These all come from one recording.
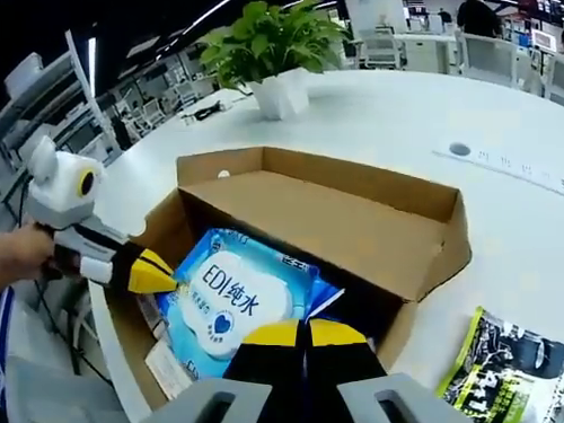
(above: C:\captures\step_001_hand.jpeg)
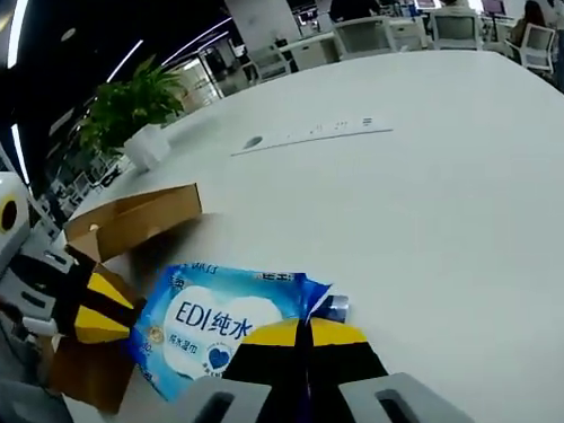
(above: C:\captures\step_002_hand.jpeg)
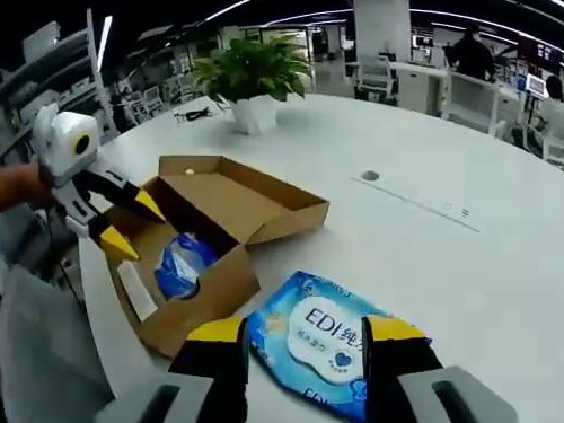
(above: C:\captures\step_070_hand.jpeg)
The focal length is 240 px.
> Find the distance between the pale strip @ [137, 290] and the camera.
Depth: 24.9 cm.
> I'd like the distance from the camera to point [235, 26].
495.9 cm.
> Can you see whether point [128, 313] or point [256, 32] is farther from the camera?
Point [256, 32] is the farther one.
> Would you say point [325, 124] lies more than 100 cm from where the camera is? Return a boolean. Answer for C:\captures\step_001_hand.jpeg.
false
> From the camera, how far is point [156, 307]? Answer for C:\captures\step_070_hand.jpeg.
Somewhere near 22.9 cm.
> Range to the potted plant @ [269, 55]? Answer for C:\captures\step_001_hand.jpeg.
Depth: 47.1 cm.
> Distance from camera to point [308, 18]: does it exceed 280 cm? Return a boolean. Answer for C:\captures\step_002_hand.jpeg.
true
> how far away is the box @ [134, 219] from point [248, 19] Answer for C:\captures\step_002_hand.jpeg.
Around 586.4 cm.
